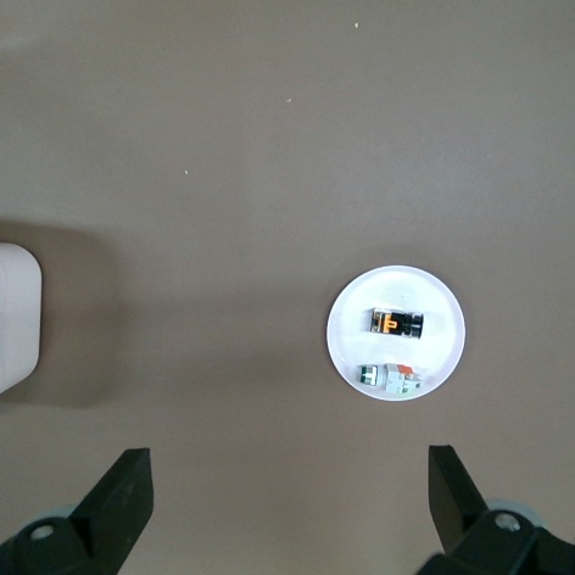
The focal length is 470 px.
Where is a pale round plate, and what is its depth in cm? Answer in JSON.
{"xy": [408, 289], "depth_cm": 64.0}
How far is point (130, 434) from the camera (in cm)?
67.9
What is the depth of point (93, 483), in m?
0.689
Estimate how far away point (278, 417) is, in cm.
66.9
